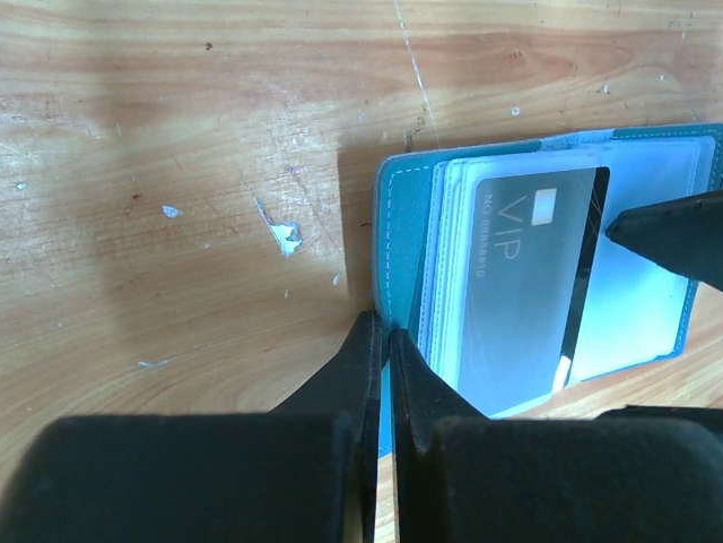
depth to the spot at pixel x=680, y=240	6.5 in
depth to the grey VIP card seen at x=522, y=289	6.3 in
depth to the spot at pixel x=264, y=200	4.9 in
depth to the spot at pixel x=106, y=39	4.0 in
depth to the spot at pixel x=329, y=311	5.7 in
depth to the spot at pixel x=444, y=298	5.8 in
